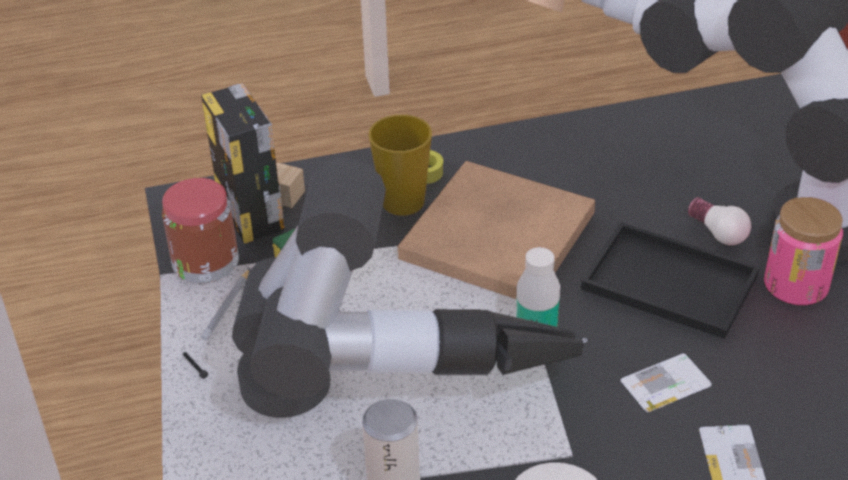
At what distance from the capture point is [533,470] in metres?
1.372

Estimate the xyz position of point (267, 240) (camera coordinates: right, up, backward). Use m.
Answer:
(-0.196, -0.001, -1.657)

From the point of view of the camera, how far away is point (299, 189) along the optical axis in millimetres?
1712

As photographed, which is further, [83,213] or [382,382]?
[83,213]

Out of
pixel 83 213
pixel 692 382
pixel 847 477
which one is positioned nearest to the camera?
pixel 847 477

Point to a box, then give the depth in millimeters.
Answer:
[244, 160], 1574 millimeters

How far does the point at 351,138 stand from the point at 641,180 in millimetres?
1574

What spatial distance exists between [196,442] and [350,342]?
0.240 meters

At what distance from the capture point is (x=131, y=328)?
2.752m

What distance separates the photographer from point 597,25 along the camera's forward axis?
3580 millimetres

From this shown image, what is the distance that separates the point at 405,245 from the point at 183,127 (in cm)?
178.5

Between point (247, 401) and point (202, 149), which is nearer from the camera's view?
point (247, 401)

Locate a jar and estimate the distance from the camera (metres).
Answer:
[199,230], 1.536 metres

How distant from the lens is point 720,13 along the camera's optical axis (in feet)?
5.197

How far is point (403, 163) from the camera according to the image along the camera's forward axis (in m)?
1.619

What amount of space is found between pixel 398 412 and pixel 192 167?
199.0cm

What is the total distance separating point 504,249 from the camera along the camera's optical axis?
62.92 inches

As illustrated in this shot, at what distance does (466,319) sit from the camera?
1326mm

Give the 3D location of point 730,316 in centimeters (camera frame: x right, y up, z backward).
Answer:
(35.2, -8.8, -151.9)
